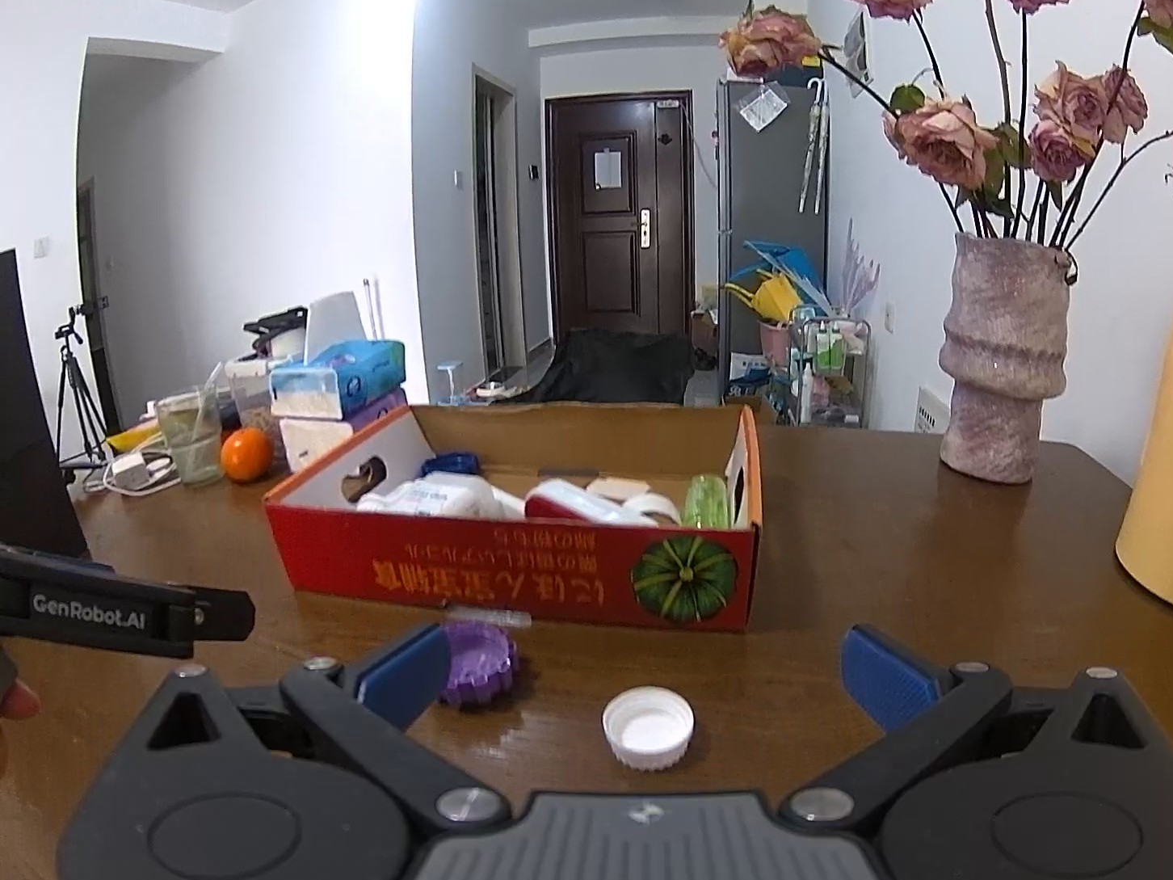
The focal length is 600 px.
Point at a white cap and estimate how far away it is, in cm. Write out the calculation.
Location: (648, 725)
Edge pixels: (603, 728), (693, 728)
Apparent size = 693 - 603 = 90 px
Physical size ≈ 4.1 cm
Depth = focal length · physical size / apparent size = 600 · 4.1 / 90 = 27.3 cm
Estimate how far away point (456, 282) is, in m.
3.15
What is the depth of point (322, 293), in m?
2.70
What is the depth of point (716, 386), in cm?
335.5
